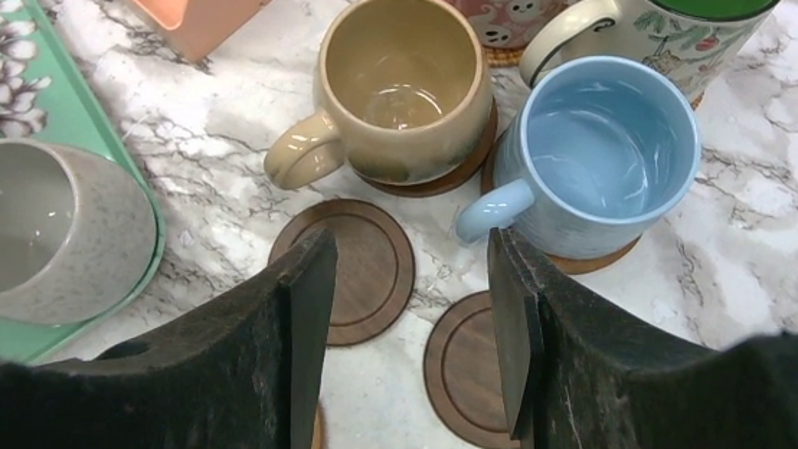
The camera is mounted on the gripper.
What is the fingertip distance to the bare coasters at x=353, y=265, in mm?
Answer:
Roughly 206 mm.
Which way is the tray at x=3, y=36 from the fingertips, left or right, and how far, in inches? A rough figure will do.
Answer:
From here, 11 in left.
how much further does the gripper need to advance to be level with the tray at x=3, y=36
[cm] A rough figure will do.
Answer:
Roughly 24 cm ahead of the tips.
